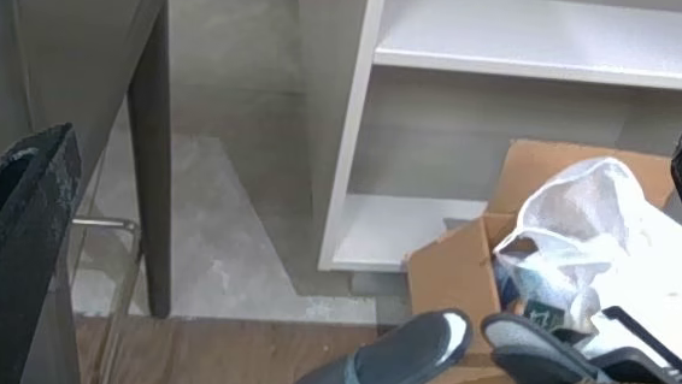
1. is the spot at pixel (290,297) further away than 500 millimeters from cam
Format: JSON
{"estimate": true}
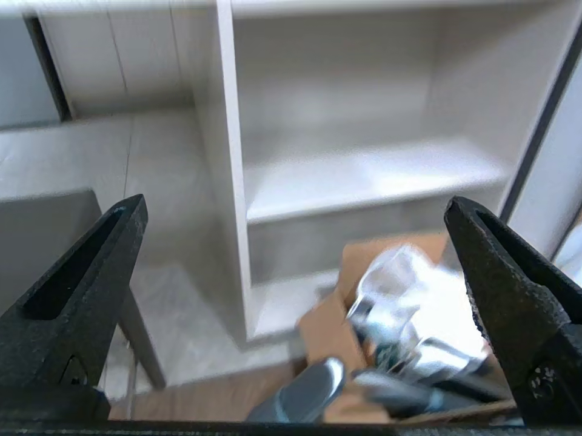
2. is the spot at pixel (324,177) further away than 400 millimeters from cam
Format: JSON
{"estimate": true}
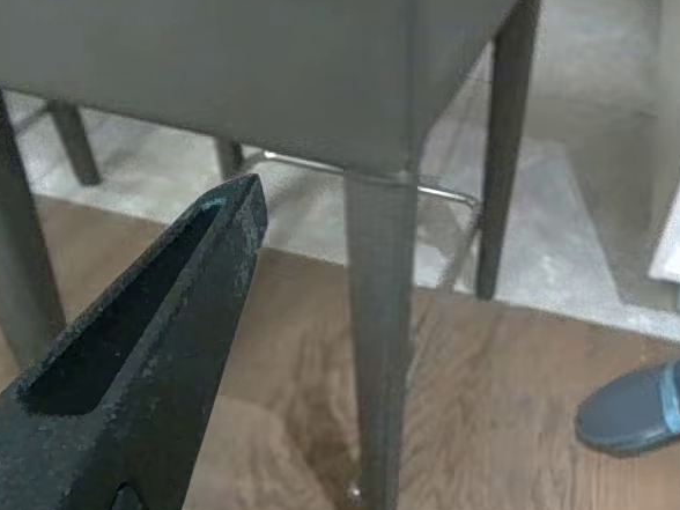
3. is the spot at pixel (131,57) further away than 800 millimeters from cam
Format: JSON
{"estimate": false}
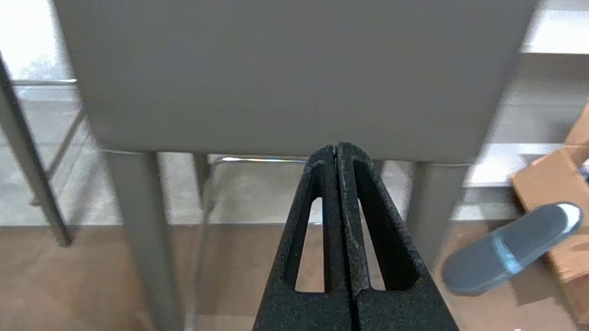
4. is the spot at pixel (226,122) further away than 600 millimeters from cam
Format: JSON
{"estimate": false}
